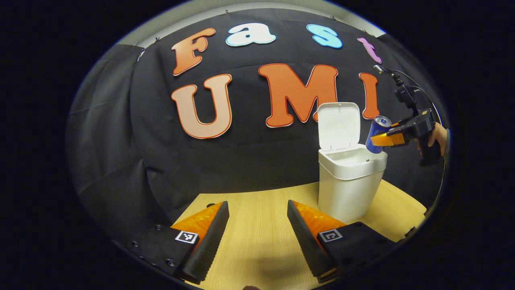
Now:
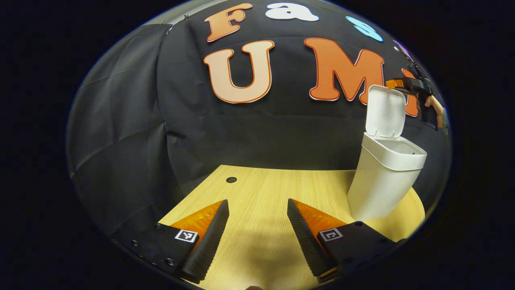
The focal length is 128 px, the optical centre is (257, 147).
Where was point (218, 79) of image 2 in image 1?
[185, 116]
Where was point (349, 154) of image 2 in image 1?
[311, 170]
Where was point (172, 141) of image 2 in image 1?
[152, 176]
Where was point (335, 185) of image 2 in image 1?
[306, 198]
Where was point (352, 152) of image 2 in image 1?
[313, 168]
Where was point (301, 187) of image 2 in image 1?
[275, 204]
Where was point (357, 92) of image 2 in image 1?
[310, 113]
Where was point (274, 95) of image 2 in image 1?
[235, 128]
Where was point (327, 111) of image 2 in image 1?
[284, 135]
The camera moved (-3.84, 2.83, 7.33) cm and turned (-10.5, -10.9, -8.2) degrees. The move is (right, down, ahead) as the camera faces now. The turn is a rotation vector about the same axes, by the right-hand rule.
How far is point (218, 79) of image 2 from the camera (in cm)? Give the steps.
Same point in image 1: (185, 116)
Lens distortion: too large to triangulate
Depth ~ 47.6 cm
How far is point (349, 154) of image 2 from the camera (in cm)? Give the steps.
Same point in image 1: (311, 170)
Lens distortion: too large to triangulate
Depth ~ 49.9 cm
